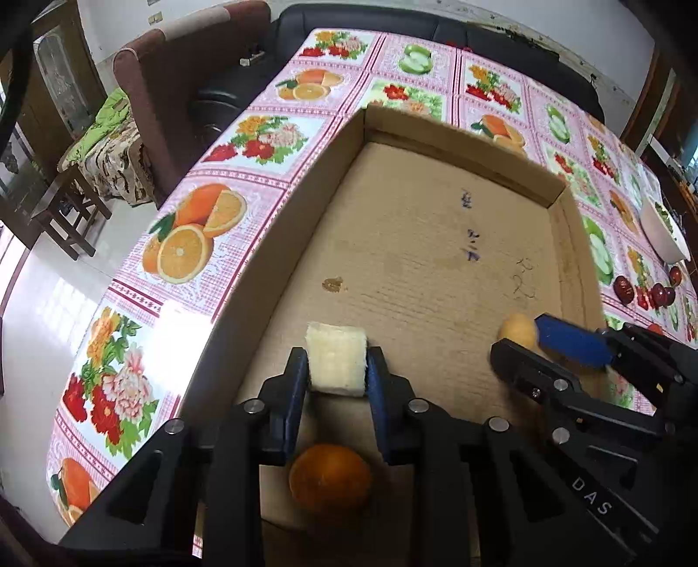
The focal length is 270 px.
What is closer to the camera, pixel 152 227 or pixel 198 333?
pixel 198 333

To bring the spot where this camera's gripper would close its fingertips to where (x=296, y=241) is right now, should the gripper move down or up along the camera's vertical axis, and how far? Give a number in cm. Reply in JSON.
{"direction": "up", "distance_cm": 6.0}

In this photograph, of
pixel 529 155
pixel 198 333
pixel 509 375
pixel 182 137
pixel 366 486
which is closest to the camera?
pixel 366 486

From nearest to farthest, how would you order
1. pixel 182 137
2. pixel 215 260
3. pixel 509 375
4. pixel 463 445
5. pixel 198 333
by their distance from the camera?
1. pixel 463 445
2. pixel 509 375
3. pixel 198 333
4. pixel 215 260
5. pixel 182 137

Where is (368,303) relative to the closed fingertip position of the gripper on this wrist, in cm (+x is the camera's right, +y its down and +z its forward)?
(1.9, -2.5, 1.7)

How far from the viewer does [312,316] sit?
14.4cm

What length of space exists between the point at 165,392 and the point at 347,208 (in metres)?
0.165

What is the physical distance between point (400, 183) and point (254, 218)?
11.2 centimetres

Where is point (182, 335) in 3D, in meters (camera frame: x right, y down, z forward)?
(-0.089, 0.029, 0.137)

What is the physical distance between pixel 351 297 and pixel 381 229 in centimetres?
5.3

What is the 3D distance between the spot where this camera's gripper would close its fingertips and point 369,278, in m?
0.050

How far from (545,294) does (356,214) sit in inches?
5.97

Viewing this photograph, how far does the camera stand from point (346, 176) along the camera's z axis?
0.197 meters

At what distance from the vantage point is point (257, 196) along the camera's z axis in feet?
0.615

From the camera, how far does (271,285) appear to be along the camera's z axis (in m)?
0.140

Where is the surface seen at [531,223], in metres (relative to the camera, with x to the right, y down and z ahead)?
(0.169, -0.054, 0.183)

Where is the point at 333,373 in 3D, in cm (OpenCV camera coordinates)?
(-0.1, 3.5, 10.4)

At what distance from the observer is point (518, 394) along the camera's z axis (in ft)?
0.396

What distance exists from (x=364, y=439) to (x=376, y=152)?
21.7 centimetres

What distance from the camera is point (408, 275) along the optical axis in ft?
0.511

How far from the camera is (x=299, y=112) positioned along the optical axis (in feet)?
0.808

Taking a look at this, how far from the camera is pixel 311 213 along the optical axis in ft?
0.536

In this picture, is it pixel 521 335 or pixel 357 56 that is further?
pixel 357 56

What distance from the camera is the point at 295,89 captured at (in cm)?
26.4

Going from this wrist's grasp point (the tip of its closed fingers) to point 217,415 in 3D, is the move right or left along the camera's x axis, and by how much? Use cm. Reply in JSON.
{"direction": "left", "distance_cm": 5.7}

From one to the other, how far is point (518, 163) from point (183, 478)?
29.0 centimetres
